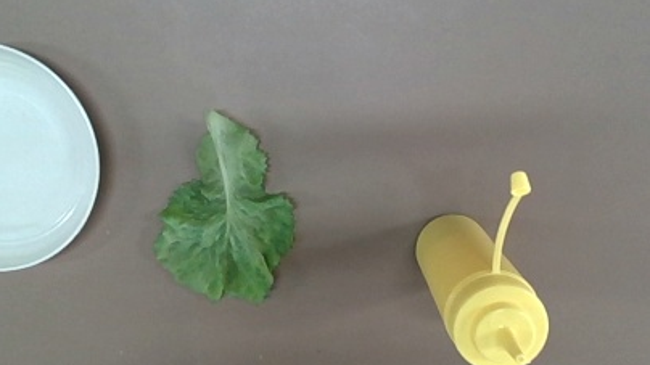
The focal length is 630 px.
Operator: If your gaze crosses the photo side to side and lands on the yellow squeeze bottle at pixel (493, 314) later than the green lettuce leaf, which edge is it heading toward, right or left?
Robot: Right.
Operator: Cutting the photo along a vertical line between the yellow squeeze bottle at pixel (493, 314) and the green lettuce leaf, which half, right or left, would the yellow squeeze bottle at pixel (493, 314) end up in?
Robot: Right.
